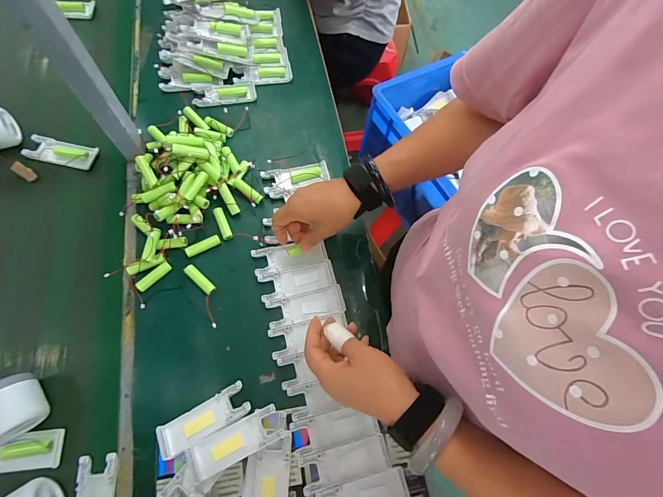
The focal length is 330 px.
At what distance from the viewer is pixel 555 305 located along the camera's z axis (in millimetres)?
175

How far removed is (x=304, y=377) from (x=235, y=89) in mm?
498

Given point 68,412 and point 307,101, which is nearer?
point 68,412

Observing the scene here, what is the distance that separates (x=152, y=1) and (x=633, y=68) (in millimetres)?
844

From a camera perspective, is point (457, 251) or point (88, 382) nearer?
point (457, 251)

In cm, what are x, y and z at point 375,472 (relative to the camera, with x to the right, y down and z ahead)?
(5.2, 26.8, 39.8)

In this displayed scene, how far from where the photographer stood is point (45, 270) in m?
0.494

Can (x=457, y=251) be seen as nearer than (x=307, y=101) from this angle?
Yes

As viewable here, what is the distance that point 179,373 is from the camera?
420mm

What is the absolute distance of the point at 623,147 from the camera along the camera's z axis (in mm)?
154

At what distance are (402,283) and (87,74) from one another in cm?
44.9

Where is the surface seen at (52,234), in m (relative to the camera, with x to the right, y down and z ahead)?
(-0.431, -0.021, 0.513)

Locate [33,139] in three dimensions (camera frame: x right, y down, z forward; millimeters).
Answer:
(-484, -177, 539)

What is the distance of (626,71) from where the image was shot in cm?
15.2

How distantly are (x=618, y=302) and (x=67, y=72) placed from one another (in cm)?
53.7

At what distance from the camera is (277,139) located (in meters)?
0.572

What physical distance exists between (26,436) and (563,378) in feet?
1.780

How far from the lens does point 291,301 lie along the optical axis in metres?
0.464

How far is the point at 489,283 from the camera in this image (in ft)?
0.665

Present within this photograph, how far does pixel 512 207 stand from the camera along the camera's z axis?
19.2cm

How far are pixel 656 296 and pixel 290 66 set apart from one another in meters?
0.640

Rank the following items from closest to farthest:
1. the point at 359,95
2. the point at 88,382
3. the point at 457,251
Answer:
the point at 457,251 → the point at 88,382 → the point at 359,95

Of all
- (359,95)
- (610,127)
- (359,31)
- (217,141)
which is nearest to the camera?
(610,127)
